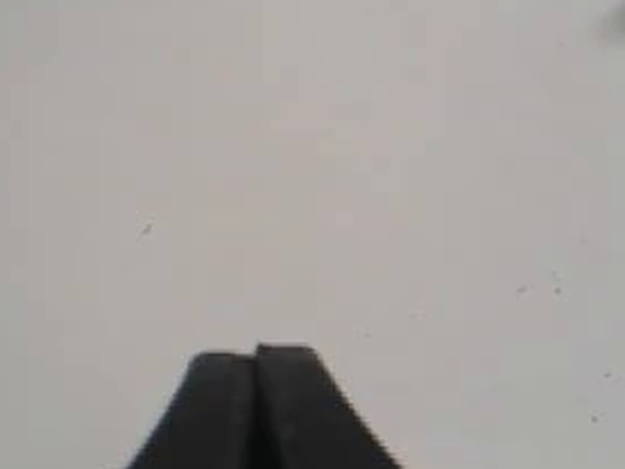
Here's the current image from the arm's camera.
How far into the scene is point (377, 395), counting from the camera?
31.7 centimetres
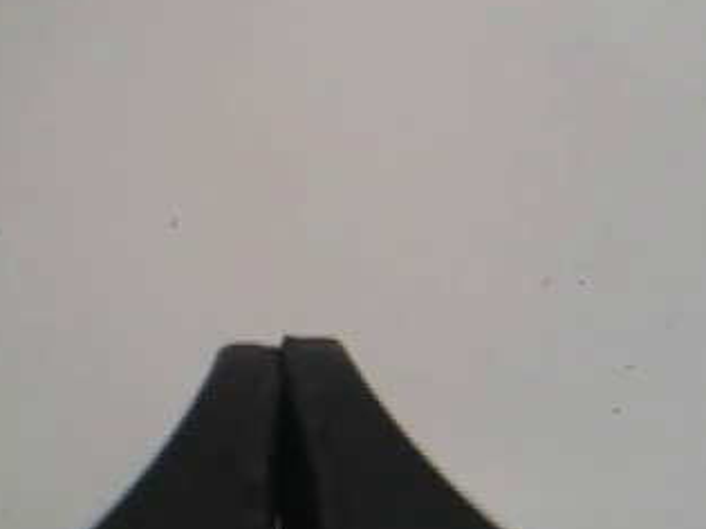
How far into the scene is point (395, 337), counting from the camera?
33.2 centimetres
